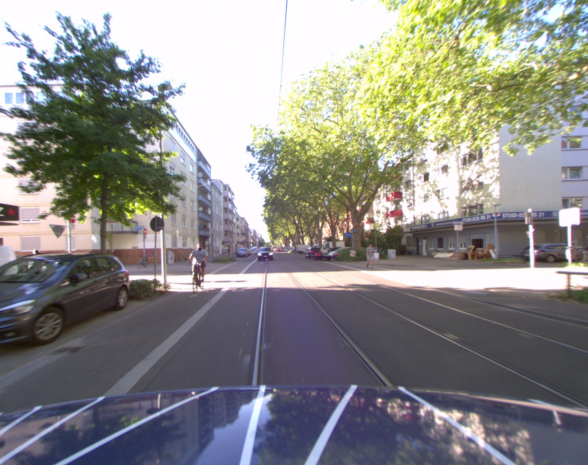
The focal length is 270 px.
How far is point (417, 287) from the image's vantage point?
37.7 ft

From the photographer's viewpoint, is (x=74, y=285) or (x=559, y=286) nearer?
(x=74, y=285)

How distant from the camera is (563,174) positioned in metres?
28.3

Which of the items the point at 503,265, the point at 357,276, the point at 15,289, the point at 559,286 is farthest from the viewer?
the point at 503,265

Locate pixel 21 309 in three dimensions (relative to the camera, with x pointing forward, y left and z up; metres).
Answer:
(3.78, 4.42, -1.23)

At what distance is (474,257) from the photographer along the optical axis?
89.1 feet

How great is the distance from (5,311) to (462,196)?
3673 centimetres

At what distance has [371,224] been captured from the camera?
59.2m

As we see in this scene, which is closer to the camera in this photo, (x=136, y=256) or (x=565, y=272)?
(x=565, y=272)

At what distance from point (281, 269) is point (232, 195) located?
5380 cm

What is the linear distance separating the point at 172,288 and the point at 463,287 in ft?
40.7

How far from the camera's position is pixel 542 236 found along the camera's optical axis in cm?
2745

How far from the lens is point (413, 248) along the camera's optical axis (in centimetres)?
4210

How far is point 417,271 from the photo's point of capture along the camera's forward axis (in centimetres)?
1797

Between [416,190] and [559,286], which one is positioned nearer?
[559,286]

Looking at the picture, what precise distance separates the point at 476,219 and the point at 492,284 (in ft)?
60.0

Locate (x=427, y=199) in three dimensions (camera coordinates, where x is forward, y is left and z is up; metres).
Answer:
(39.12, -17.65, 4.28)

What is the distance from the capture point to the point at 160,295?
9425mm

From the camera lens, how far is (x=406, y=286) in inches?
467

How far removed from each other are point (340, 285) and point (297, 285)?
6.06 feet

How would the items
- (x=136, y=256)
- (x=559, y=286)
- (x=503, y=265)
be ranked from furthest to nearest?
(x=136, y=256) > (x=503, y=265) > (x=559, y=286)

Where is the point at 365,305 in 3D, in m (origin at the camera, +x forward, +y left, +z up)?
(7.84, -1.97, -2.10)

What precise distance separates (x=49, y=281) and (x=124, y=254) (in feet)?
80.1
